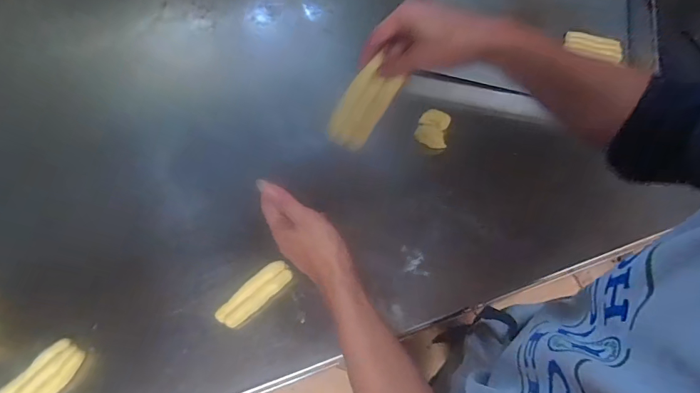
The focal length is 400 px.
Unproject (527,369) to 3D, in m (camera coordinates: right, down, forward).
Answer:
(0.152, 0.149, 0.343)

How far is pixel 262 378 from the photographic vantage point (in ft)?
1.651

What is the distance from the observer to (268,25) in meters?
0.812

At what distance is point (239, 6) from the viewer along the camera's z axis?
0.808m

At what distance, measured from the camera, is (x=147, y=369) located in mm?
500

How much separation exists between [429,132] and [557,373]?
1.436 feet

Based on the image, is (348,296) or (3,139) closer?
(348,296)

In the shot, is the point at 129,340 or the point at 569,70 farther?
the point at 129,340

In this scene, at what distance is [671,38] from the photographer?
0.724 meters

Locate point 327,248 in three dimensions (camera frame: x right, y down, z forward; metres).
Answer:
(-0.022, 0.051, 0.391)

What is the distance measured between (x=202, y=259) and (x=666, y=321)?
0.531 meters

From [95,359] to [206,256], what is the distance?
180 millimetres

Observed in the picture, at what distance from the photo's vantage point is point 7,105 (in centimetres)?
118.1

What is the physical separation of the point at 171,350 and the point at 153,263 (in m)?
0.138

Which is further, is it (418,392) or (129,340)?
(129,340)

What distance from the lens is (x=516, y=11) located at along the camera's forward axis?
0.960 metres

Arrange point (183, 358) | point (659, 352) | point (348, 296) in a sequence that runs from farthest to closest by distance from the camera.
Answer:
point (183, 358)
point (348, 296)
point (659, 352)

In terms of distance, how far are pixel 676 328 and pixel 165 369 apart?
1.702 feet

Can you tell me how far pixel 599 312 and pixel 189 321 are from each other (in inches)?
18.28

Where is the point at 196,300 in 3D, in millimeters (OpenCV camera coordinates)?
(-208, 142, 542)

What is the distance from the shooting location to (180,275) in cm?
57.0

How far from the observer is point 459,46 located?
38.6cm

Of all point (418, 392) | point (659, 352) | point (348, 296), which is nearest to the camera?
point (659, 352)
